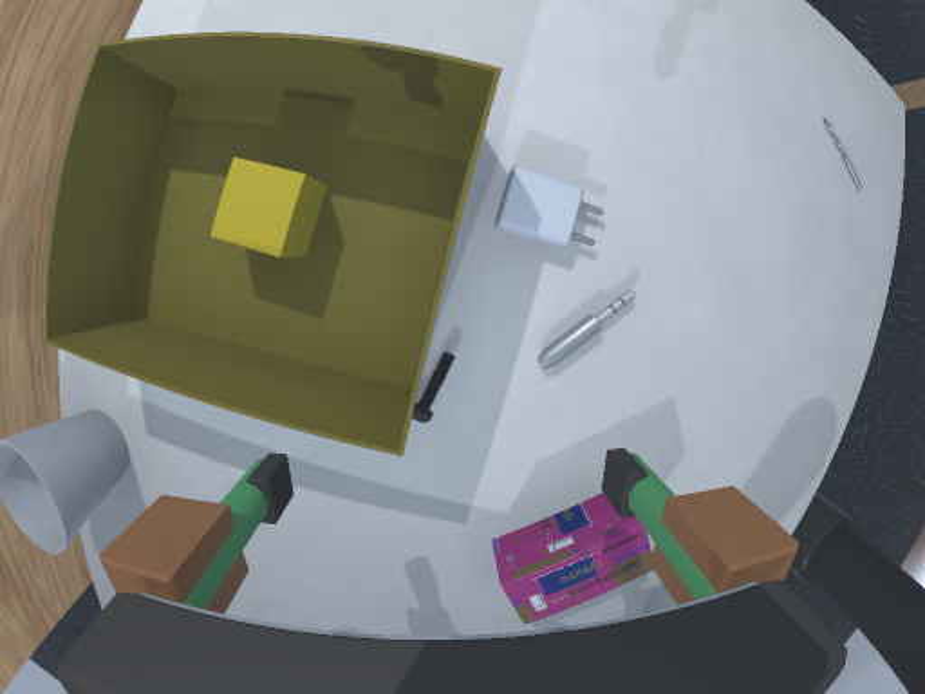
The axial distance from the jaws to the bolt is 11 centimeters.
Between the box located at (569, 559) and the spot at (74, 196), the closer to the fingers is the box located at (569, 559).
The remaining forward travel before the fingers are even with the drill bit is 12 centimeters.
The distance from the fingertips to the plug located at (542, 208) is 15 centimeters.
To face the cup located at (67, 472) head-on, the arm should shift in its camera frame down.
In the wrist view, the vertical jog that puts the tool tip in line with the drill bit is 18 centimeters up.
